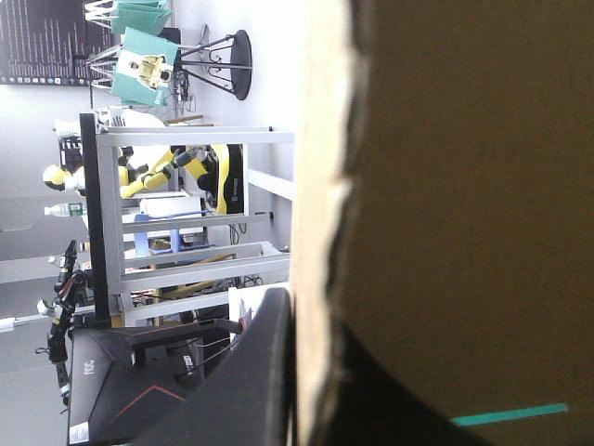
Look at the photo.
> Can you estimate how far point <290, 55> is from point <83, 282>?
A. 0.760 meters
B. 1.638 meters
B.
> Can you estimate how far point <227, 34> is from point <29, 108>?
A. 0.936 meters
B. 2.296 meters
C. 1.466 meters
B.
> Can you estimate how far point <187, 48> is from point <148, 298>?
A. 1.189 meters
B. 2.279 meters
B.
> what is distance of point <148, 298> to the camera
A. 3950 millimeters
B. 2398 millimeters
B.
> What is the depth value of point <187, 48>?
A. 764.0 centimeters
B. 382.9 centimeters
B.
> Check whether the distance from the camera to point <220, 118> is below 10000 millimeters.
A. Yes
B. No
A.
